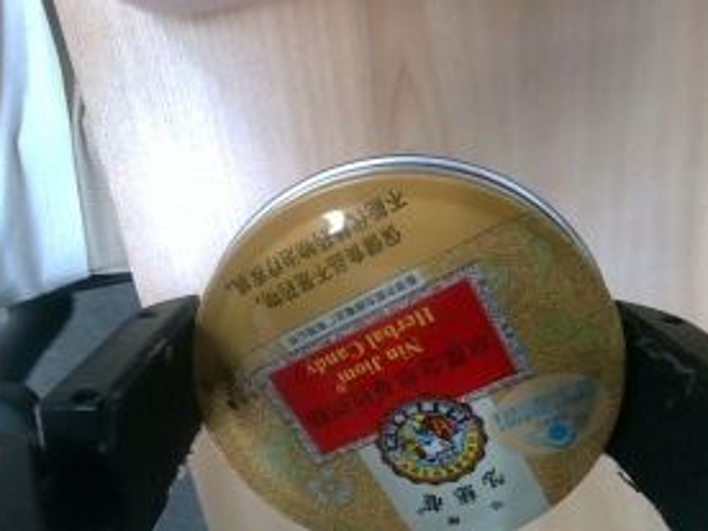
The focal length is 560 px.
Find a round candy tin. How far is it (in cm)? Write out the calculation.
Pixel: (409, 337)
Edge pixels: (196, 354), (622, 354)
Apparent span = 622 - 196 = 426 px
Physical span ≈ 6.4 cm
Distance = focal length × physical span / apparent span = 560 × 6.4 / 426 = 8.4 cm
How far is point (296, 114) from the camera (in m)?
0.23
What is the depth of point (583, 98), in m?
0.23
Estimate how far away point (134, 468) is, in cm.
7.1
